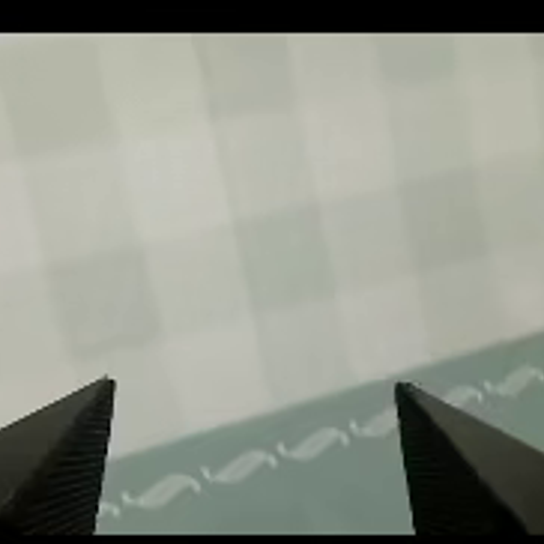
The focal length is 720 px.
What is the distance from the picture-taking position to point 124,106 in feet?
0.937

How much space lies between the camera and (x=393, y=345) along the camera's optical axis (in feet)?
1.067

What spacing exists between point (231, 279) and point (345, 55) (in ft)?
0.352

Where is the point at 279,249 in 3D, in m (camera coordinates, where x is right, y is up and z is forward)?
(0.003, 0.010, 0.306)

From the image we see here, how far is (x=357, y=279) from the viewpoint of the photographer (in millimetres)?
318

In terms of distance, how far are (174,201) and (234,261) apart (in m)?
0.035

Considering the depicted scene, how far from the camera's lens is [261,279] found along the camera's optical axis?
1.002ft

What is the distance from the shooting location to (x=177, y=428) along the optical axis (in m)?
0.299

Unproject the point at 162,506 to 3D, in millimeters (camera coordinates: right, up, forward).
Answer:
(-46, -99, 299)

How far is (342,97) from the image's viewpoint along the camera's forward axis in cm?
31.1

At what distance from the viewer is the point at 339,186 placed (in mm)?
312

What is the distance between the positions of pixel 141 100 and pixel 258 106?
4.8 cm

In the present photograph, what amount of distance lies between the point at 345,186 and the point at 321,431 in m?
0.109

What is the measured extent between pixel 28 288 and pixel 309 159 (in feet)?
0.415

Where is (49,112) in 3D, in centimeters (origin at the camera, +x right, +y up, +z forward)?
(-8.6, 6.2, 27.8)

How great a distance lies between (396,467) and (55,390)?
0.156 meters

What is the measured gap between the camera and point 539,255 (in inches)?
13.53

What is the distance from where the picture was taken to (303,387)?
314 mm
